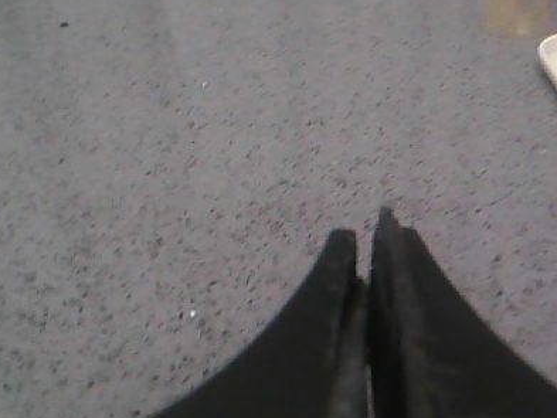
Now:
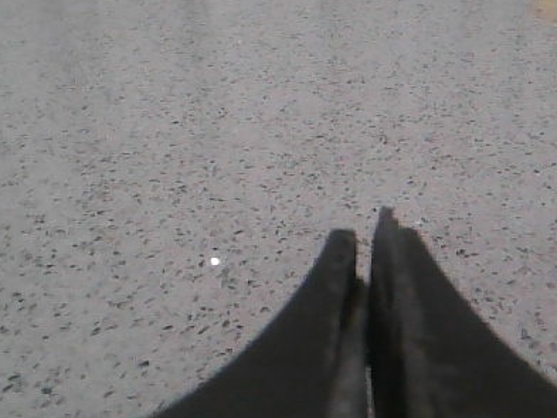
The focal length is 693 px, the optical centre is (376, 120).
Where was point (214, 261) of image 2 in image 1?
[195, 314]
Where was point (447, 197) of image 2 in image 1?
hidden
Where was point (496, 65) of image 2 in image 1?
[444, 101]
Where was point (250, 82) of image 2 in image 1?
[216, 127]
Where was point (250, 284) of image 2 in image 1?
[228, 335]
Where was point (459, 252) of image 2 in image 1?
hidden
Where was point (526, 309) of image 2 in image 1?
hidden
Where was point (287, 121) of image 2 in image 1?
[253, 167]
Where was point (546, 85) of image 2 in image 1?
[489, 121]
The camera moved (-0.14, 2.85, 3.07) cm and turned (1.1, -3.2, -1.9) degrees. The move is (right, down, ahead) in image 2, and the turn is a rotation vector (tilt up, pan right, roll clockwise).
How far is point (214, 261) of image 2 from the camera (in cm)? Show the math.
Match in image 1: (195, 314)
Lens distortion: small
With the camera's turn undone = (195, 314) rotated by (-1.1, 3.2, 1.9) degrees = (228, 320)
Shift in y = 320 - 261 = 59 px
Pixels from centre = 320 - 120 = 200 px
Depth = (focal length * move down - pixels from centre * move ahead) / shift = (693 * 2.85 - 200 * 3.07) / 59 = (1975.05 - 614) / 59 = 1361.05 / 59 = 23.1 cm
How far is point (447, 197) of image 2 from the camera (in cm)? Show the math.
Match in image 1: hidden, so can't triangulate
Depth by eye: about 26.3 cm
